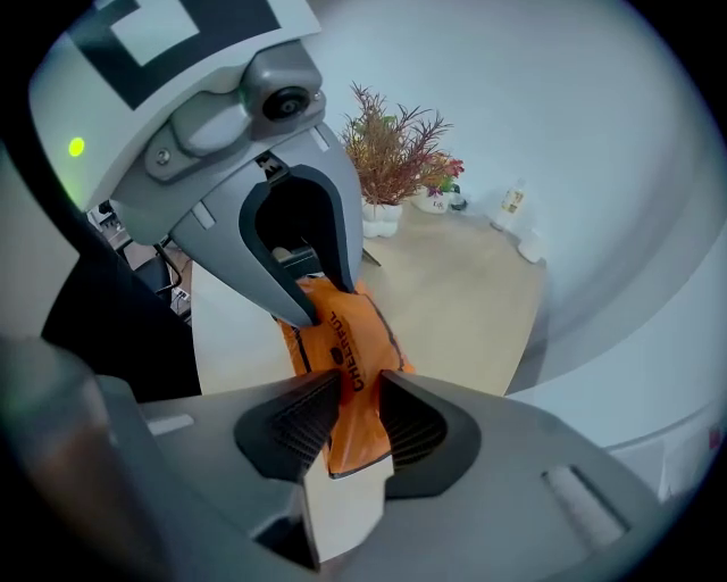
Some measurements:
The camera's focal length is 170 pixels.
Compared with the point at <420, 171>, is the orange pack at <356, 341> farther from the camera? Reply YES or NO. NO
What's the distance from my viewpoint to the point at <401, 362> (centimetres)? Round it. 12cm
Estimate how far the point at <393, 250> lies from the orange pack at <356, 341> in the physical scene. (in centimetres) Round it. 27cm
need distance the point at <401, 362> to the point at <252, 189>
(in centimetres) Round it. 14cm
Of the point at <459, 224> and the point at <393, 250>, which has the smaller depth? The point at <393, 250>
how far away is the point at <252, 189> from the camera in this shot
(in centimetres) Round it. 7cm
